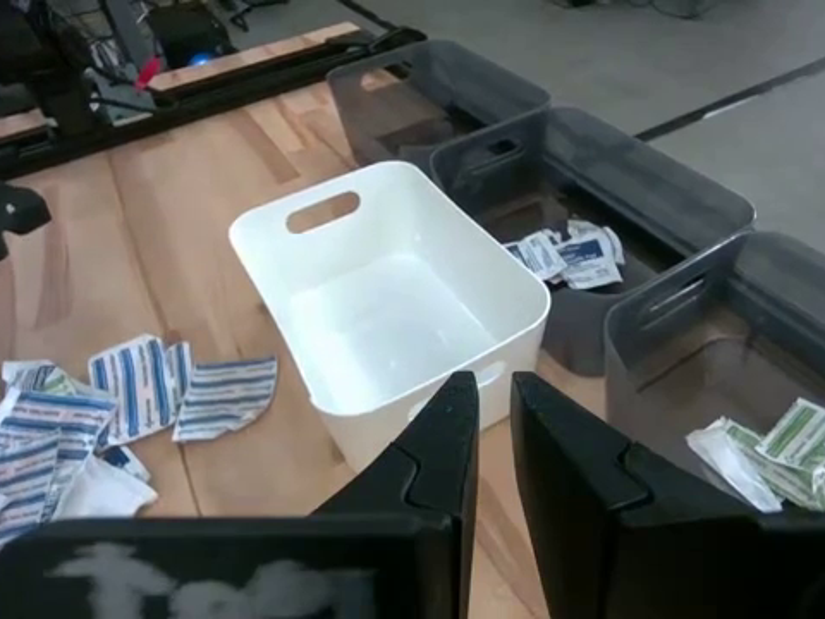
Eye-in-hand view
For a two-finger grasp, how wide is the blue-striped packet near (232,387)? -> 5.8 centimetres
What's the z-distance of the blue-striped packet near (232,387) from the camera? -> 37.1 centimetres
